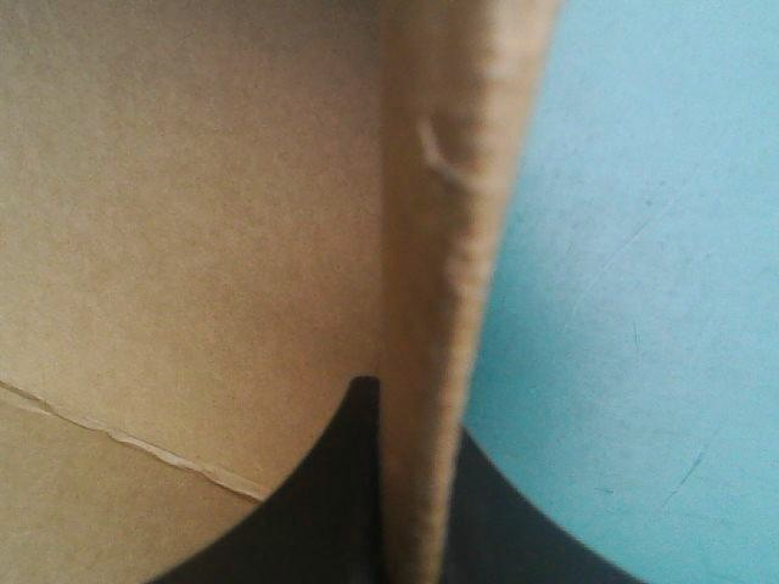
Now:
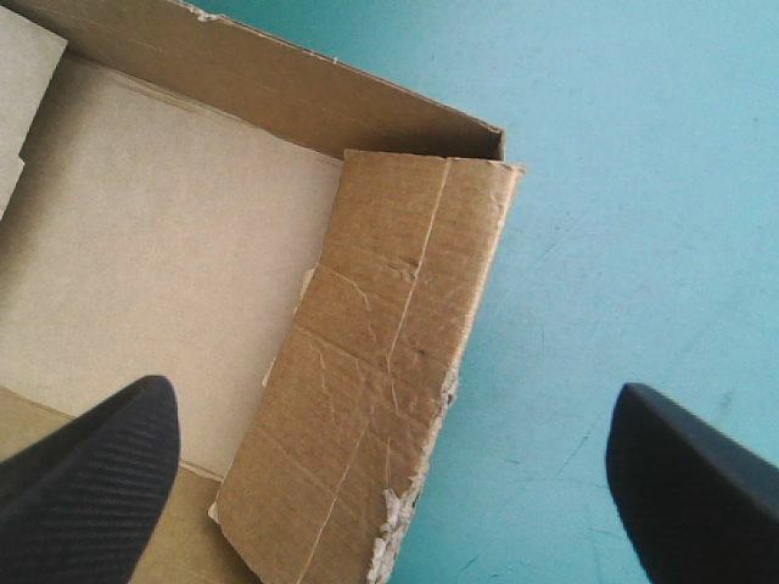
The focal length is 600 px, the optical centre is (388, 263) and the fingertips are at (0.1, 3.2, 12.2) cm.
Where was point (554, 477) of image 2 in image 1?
[658, 510]
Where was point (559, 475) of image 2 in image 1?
[664, 507]
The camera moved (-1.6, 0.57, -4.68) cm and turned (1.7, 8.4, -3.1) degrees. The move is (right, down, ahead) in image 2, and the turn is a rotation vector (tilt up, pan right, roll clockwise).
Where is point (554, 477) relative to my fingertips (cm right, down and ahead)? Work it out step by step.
Match in image 1: (658, 510)
Lens distortion: small
With the camera's turn undone = (658, 510) rotated by (-1.7, -8.4, 3.1) degrees = (547, 529)
Parallax in y = 529 - 477 = 52 px
Pixels from centre = 529 - 263 = 266 px
Depth = (focal length * move down - pixels from centre * move ahead) / parallax = (600 * 0.57 - 266 * (-4.68)) / 52 = (342 - (-1244.88)) / 52 = 1586.88 / 52 = 30.5 cm
Right of the camera ≈ 8.3 cm
Down from the camera ≈ 10.7 cm
From the fingertips = (right, down, depth) - fingertips = (8.3, 10.7, 30.5) - (0.1, 3.2, 12.2) = (8.2, 7.5, 18.3) cm
Between the fingers? no
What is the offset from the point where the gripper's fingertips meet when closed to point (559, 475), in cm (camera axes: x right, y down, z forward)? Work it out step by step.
Match in image 1: (664, 507)
Lens distortion: small
With the camera's turn undone = (664, 507) rotated by (-1.7, -8.4, 3.1) degrees = (553, 526)
Parallax in y = 526 - 475 = 51 px
Pixels from centre = 526 - 263 = 263 px
Depth = (focal length * move down - pixels from centre * move ahead) / parallax = (600 * 0.57 - 263 * (-4.68)) / 51 = (342 - (-1230.84)) / 51 = 1572.84 / 51 = 30.8 cm
Right of the camera = (x - centre x) * depth / focal length = (559 - 388) * 30.8 / 600 = 8.8 cm
Down from the camera = (y - centre y) * depth / focal length = (475 - 263) * 30.8 / 600 = 10.9 cm
From the fingertips = (right, down, depth) - fingertips = (8.8, 10.9, 30.8) - (0.1, 3.2, 12.2) = (8.7, 7.7, 18.6) cm
Between the fingers? no
